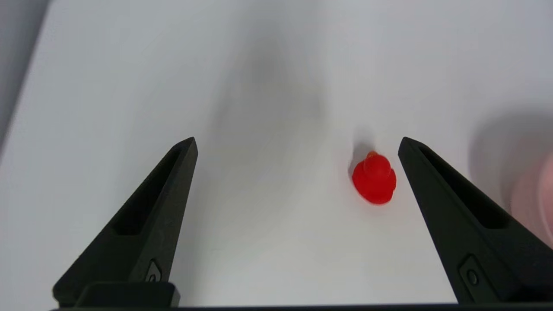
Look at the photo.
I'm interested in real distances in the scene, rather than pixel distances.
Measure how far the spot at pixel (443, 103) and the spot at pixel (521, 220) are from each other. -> roughly 0.15 meters
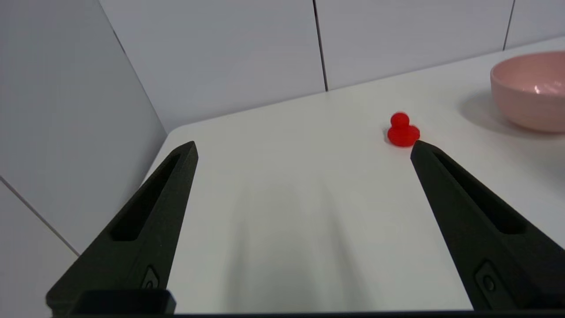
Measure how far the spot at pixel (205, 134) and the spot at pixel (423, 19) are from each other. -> roughly 0.52 meters
